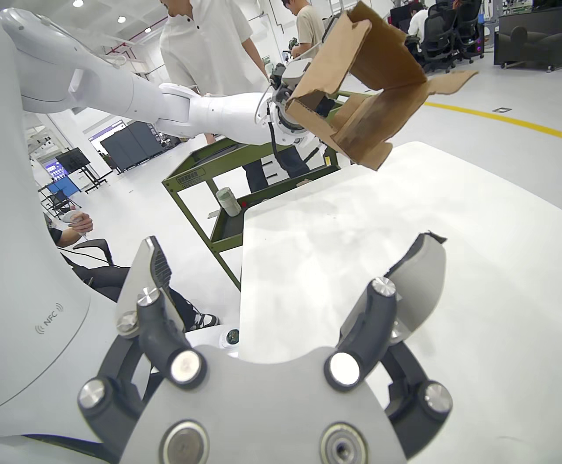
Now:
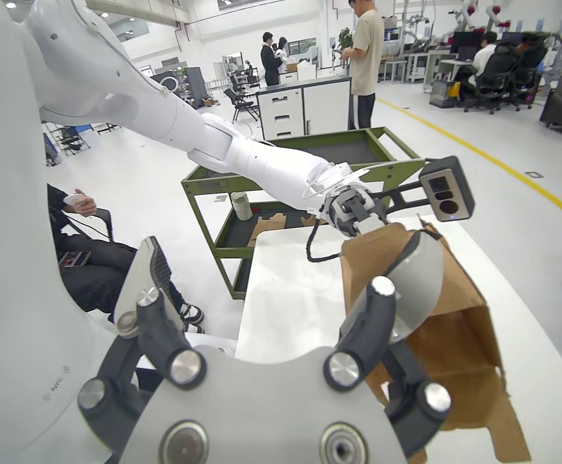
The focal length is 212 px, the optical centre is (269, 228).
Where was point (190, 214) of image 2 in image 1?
[187, 237]
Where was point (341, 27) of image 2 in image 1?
[289, 38]
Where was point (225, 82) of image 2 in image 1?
hidden
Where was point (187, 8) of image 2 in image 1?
[144, 59]
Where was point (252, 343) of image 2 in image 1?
[256, 293]
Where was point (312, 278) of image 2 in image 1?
[302, 225]
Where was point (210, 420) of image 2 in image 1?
on the gripper
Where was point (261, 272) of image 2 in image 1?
[254, 237]
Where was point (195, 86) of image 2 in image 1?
hidden
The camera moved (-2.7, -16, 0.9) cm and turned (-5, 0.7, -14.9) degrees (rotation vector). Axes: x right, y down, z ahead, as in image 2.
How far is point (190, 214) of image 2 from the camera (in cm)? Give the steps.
Match in image 1: (187, 237)
Lens distortion: small
Without the rotation = (187, 237) rotated by (5, -0.7, 14.9) degrees = (187, 197)
Disparity in y = 197 - 214 = -17 px
Pixels from centre = 197 - 228 = -31 px
Depth = (focal length * move down - pixels from centre * move ahead) / disparity = (212 * (-16) - (-31) * 0.9) / (-17) = (-3392 - (-27.9)) / (-17) = -3364.1 / (-17) = 197.9 cm
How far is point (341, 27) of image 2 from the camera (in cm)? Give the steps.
Match in image 1: (289, 38)
Lens distortion: too large to triangulate
Depth by eye: about 467.6 cm
